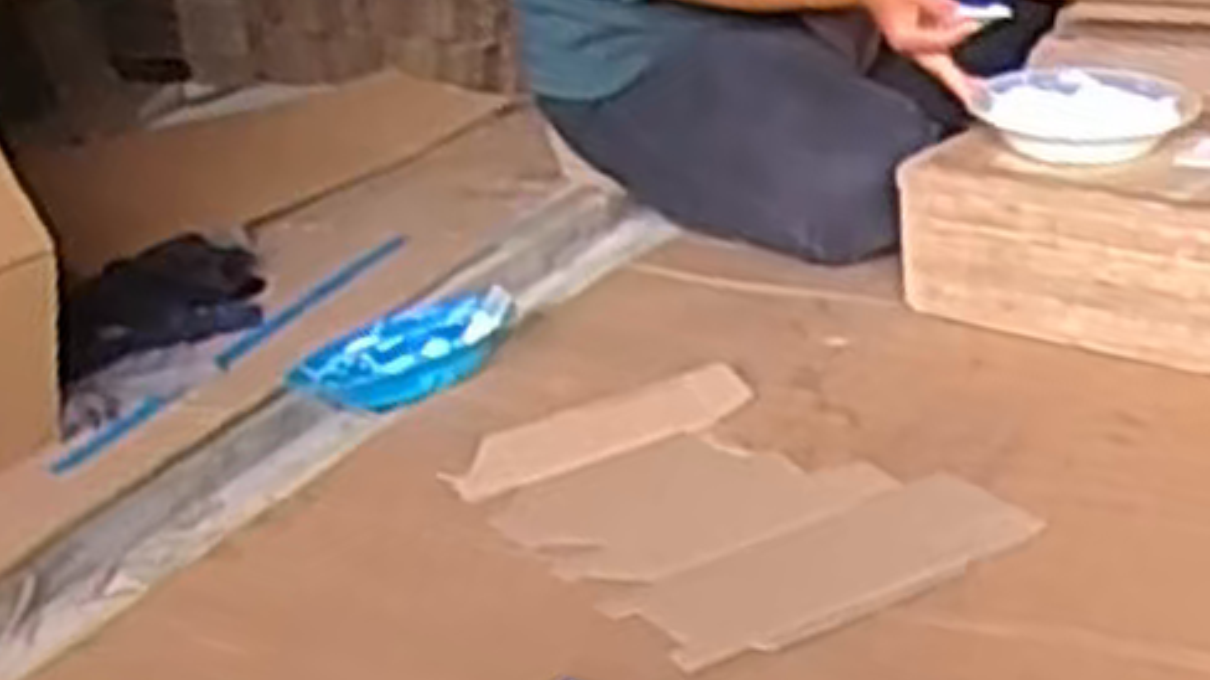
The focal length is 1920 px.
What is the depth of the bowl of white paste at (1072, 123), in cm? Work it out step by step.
Edges: (976, 113), (1195, 120)
Real span ≈ 20.2 cm
Span in pixels = √((1195 − 976)² + (120 − 113)²) = 219 px
Distance = focal length × real span ÷ span in pixels = 1920 × 20.2 ÷ 219 = 177.1 cm
